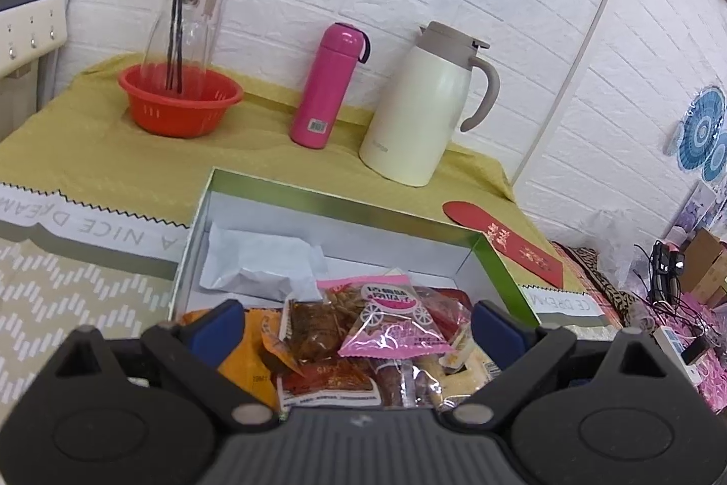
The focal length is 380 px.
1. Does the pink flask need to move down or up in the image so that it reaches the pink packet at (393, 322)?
down
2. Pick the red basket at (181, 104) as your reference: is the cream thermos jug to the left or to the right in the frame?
right
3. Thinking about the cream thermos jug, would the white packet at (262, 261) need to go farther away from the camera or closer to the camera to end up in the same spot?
farther
